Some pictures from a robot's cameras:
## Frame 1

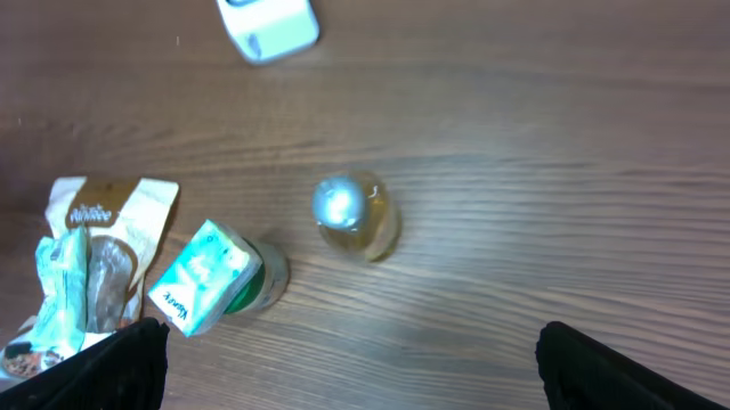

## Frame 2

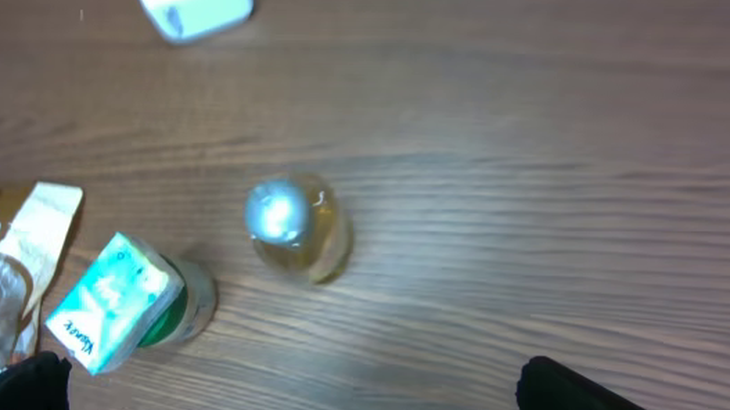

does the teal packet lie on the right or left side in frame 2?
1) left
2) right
1) left
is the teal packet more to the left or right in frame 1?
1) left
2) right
1) left
